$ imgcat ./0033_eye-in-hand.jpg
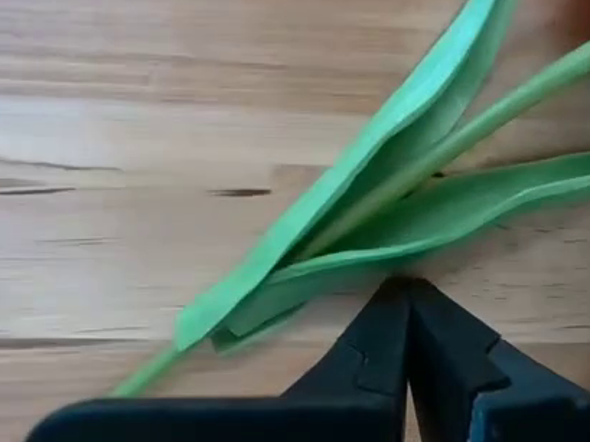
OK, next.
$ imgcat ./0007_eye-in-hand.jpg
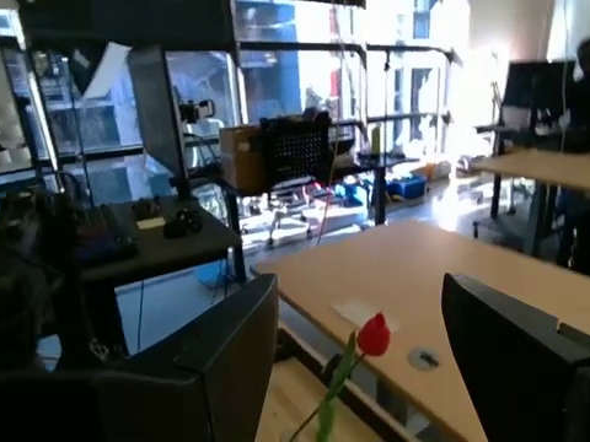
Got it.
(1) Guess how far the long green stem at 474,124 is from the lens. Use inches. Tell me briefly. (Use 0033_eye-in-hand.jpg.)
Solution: Somewhere near 3.2 inches.
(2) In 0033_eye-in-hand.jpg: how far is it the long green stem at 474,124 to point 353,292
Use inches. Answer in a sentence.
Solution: That's roughly 1.8 inches.
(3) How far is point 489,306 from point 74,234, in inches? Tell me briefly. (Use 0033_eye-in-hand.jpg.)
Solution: Around 3.6 inches, point to point.
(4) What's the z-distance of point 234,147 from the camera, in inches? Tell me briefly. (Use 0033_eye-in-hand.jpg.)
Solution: Roughly 3.7 inches.
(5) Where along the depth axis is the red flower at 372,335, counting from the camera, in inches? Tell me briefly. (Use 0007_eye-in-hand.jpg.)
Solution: 17.4 inches, roughly.
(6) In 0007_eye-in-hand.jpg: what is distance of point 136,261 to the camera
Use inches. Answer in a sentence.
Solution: Point 136,261 sits about 42.4 inches away.
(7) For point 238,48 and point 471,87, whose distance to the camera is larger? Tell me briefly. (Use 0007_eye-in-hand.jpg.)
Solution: point 471,87
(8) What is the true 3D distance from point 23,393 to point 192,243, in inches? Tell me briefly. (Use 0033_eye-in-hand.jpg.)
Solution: Close to 2.3 inches.
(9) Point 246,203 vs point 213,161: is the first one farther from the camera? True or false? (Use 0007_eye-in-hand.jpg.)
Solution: true
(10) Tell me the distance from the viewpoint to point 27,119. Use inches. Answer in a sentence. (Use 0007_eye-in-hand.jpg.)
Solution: Point 27,119 sits about 115.5 inches away.
